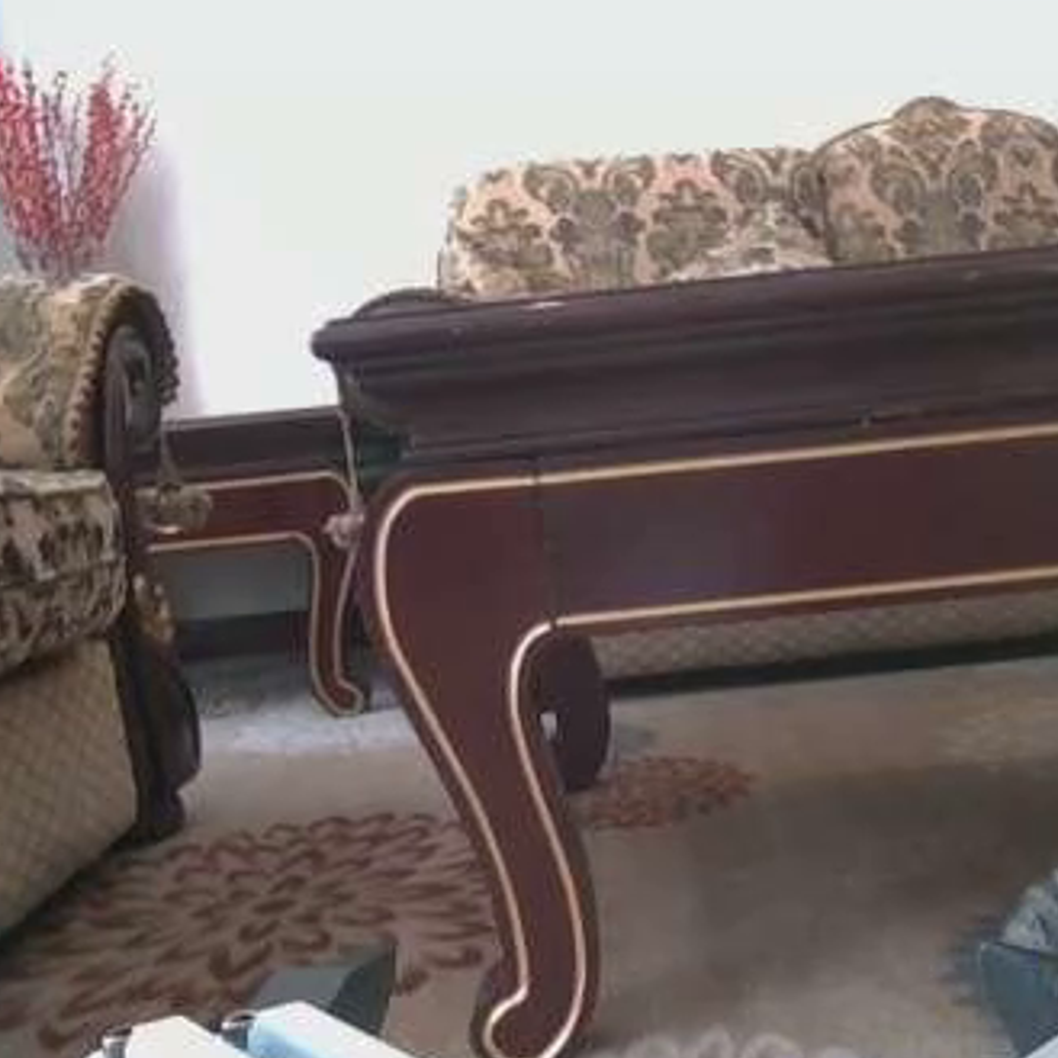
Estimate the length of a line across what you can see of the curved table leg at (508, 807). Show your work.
Real size ≈ 39.5 cm
Edges: (438, 487), (563, 1056)
Size in pixels = √((563 − 438)² + (1056 − 487)²) = 583 px
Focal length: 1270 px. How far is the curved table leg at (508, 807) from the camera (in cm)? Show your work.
Distance from the camera = focal length × real size ÷ size in pixels = 1270 × 39.5 ÷ 583 = 86.0 cm
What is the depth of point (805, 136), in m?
2.718
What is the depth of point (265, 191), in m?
2.718
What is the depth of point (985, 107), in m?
2.712
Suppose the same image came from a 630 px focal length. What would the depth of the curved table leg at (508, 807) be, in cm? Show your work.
Distance from the camera = focal length × real size ÷ size in pixels = 630 × 39.5 ÷ 583 = 42.7 cm
